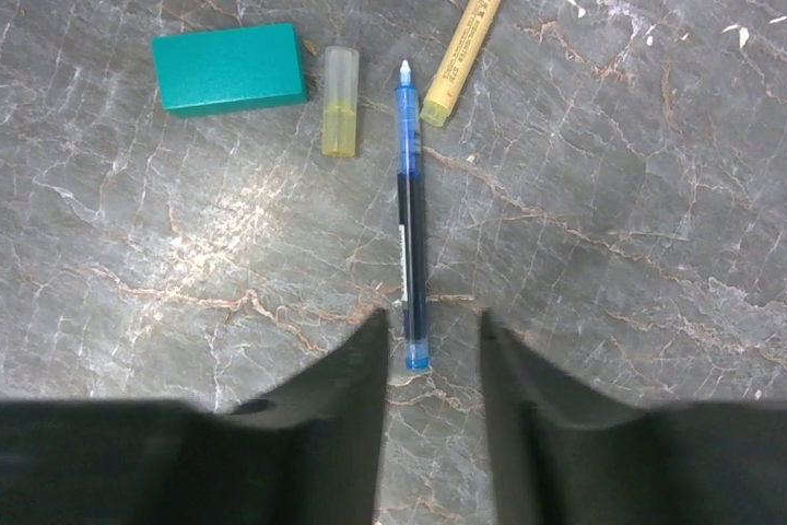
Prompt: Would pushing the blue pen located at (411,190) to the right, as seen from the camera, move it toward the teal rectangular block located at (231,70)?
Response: no

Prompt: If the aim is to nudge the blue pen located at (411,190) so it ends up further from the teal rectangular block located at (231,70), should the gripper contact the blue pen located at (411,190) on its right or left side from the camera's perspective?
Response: left

